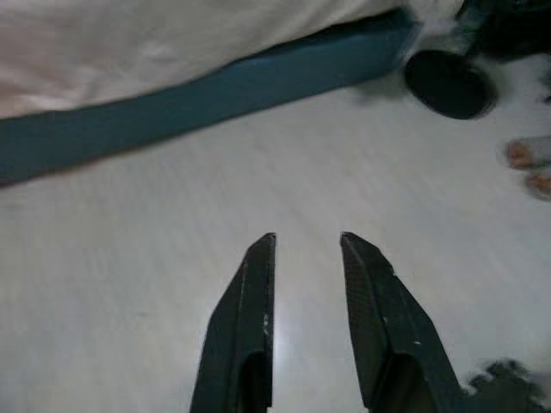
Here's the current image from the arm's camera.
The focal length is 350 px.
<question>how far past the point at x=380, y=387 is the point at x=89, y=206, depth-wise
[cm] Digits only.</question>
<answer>81.1</answer>
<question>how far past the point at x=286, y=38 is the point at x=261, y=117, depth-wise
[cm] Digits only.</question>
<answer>27.1</answer>
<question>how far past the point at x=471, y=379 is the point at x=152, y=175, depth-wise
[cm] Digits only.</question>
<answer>17.4</answer>
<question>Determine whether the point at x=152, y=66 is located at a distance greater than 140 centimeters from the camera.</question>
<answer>No</answer>
